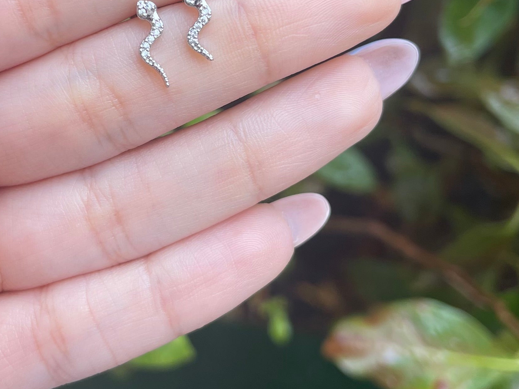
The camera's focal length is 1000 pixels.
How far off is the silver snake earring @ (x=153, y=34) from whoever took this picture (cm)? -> roughly 15.6 centimetres
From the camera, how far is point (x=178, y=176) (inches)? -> roughly 6.4 inches
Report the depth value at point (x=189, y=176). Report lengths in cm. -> roughly 16.1 centimetres
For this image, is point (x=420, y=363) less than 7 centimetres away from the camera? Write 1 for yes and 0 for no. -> 0
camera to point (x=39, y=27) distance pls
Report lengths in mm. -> roughly 156 millimetres
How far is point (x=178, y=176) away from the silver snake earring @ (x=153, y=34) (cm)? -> roughly 2.4 centimetres
